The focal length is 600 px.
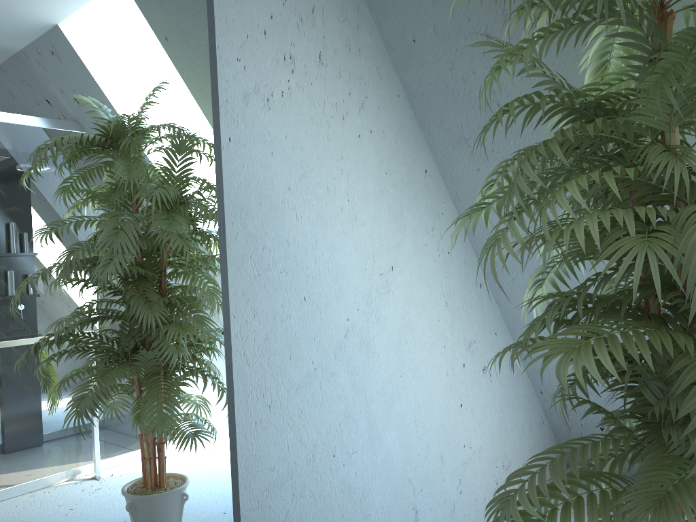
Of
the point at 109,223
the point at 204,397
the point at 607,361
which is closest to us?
the point at 607,361

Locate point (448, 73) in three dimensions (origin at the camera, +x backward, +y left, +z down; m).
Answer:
(-2.17, -0.36, -0.68)

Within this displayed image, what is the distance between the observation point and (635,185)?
45.7 inches

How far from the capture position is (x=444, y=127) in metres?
2.32

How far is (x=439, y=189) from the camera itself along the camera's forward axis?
2469 millimetres

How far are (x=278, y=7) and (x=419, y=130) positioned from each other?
0.77 metres

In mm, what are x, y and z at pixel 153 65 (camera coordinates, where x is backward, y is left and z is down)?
(-1523, 490, -494)

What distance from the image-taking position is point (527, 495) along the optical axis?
3.70 ft

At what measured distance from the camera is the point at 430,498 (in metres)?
2.33

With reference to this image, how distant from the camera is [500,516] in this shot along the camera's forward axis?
1075 mm

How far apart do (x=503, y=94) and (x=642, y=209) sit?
1210 millimetres

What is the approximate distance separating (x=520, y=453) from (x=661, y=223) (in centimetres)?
208

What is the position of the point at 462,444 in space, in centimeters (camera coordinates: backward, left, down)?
(-252, -48, 77)

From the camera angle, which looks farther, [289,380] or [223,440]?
[289,380]

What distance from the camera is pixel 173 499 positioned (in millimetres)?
1515

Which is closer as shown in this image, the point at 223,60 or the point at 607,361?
the point at 607,361

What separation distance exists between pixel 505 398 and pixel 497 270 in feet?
2.06

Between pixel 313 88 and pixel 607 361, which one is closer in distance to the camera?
pixel 607 361

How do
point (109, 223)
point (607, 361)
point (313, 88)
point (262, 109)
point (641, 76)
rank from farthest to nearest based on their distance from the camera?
point (313, 88) > point (262, 109) > point (109, 223) > point (641, 76) > point (607, 361)

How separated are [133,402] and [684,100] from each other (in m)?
1.37

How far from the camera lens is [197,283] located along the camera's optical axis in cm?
159

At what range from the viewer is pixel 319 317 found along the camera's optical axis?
1.91 metres

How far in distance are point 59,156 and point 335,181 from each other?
89 centimetres
